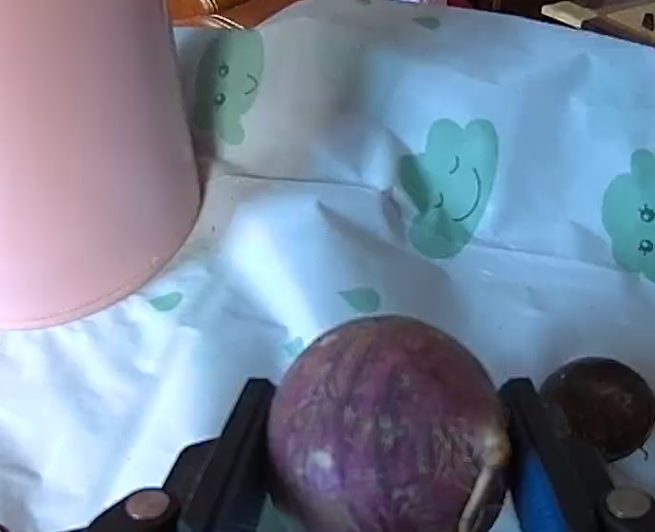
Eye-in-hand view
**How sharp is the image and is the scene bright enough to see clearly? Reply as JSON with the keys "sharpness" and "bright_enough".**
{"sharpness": "slightly soft", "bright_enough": true}

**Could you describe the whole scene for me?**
A gripper with black jaws is around a round purple object that looks like an onion or turnip, above a pale, wrinkled covering printed with smiling green shapes. A smooth pink object stands at the upper left, and a small dark brown round item lies at the right.

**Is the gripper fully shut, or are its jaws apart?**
The jaws are apart, with a round purple object between them.

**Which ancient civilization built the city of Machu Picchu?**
Machu Picchu was built by the Inca.

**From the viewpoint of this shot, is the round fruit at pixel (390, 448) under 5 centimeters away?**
No

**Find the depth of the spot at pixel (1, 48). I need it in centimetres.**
14.7

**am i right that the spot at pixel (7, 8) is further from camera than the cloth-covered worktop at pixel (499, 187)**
No

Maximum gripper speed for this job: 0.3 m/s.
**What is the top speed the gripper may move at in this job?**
The gripper may move at up to 0.3 m/s.

